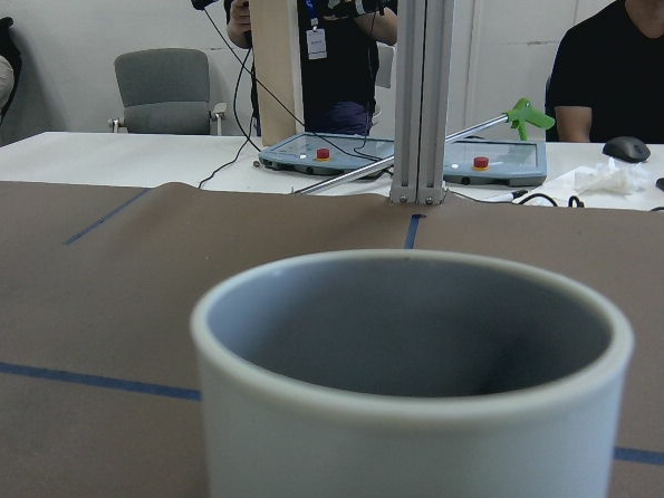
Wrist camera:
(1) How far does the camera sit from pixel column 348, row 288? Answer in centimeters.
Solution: 13.2 cm
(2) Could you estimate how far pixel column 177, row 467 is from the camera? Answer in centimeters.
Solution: 31.6 cm
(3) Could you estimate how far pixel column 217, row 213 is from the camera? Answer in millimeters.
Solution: 672 mm
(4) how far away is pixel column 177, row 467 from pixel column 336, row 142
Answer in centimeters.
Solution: 99.0 cm
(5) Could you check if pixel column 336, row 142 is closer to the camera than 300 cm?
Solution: yes
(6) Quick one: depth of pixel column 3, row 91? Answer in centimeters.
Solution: 242.6 cm
